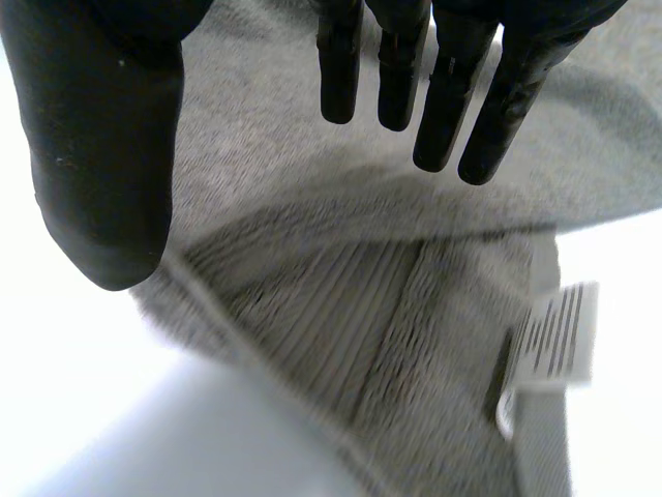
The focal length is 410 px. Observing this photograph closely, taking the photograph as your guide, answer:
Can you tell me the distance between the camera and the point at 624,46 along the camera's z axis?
1.786 ft

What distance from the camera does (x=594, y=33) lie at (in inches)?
22.07

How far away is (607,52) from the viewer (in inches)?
22.00

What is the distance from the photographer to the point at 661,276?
0.830ft

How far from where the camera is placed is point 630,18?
20.87 inches
